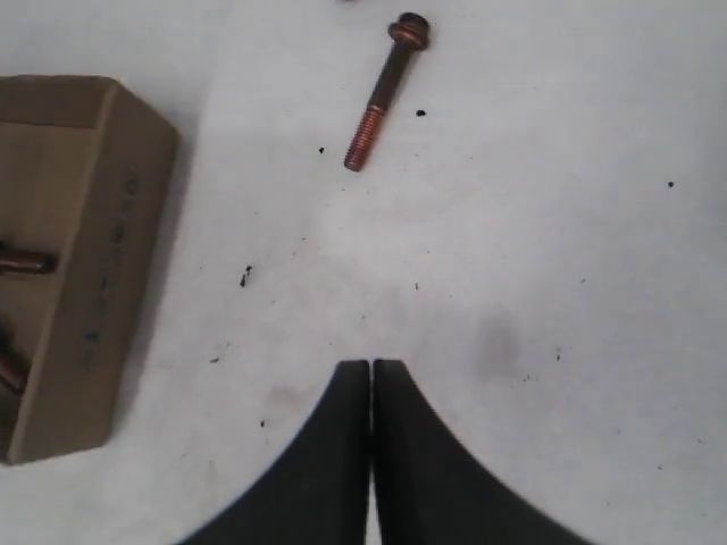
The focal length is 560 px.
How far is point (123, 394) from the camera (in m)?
0.27
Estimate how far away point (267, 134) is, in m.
0.29
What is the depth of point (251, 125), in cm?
29.8
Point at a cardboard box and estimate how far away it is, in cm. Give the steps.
Position in the image: (108, 251)
Edge pixels: (89, 76), (89, 449)
Apparent span = 449 − 76 = 373 px
True span ≈ 17.1 cm
Depth = focal length × true span ÷ apparent span = 560 × 17.1 ÷ 373 = 25.7 cm
